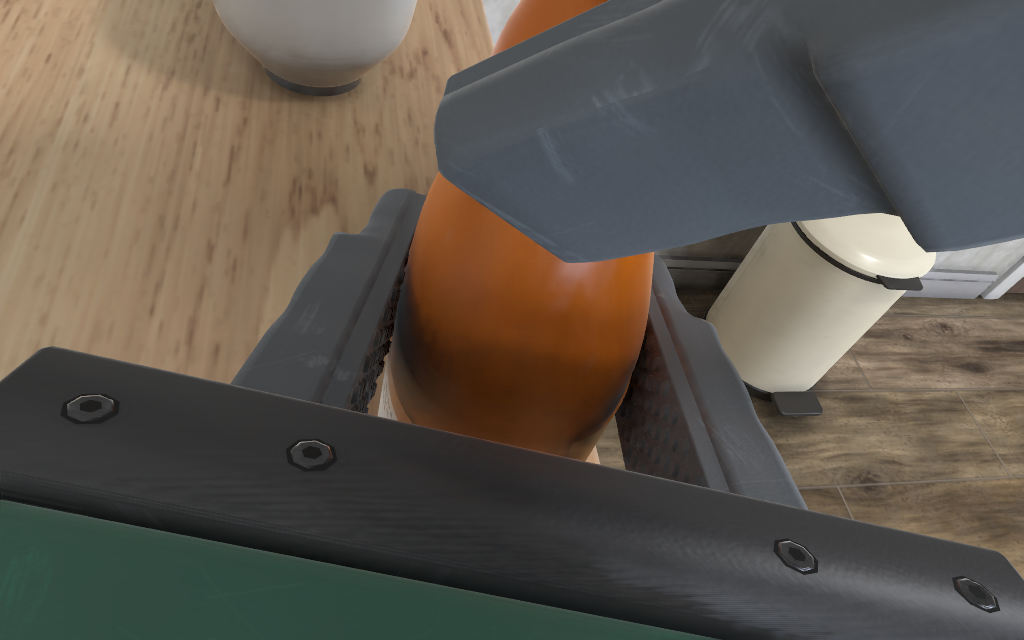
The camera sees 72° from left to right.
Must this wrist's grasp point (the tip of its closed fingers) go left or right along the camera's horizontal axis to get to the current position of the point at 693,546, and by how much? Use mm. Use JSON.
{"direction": "right", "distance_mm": 17}

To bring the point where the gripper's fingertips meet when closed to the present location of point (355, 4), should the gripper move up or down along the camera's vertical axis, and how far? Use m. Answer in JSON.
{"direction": "up", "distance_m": 0.099}

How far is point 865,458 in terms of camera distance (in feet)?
4.26

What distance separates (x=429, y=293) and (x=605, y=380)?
0.04m

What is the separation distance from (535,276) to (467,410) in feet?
0.10

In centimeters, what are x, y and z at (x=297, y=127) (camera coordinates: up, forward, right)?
(7.9, 28.7, -8.8)

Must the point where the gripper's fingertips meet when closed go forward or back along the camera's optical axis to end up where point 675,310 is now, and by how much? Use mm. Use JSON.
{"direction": "back", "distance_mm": 36}

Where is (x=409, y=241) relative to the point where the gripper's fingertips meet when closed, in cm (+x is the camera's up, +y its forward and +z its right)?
(0.1, -3.7, -2.3)

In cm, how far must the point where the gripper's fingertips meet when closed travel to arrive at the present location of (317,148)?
13.6

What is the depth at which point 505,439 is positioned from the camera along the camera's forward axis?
12.9cm

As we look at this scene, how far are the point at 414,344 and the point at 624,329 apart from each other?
38 millimetres

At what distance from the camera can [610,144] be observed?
0.187 feet

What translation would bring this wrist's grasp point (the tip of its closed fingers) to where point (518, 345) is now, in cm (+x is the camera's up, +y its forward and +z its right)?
(-2.0, -6.7, 0.0)

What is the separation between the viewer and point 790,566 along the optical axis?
71 millimetres

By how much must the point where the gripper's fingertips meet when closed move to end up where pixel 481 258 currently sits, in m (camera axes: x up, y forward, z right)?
(-0.005, -0.070, -0.006)

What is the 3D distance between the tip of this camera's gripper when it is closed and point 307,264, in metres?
0.09

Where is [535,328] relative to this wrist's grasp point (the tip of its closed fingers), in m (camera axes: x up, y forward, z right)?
(-0.017, -0.069, 0.003)

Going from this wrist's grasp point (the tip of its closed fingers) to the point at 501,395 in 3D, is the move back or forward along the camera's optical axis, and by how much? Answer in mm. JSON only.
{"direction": "back", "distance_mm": 63}

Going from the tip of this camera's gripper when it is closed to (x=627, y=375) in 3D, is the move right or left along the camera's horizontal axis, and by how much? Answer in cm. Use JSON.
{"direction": "right", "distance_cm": 2.1}

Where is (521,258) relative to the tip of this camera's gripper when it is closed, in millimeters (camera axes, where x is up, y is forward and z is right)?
(-6, -73, 0)
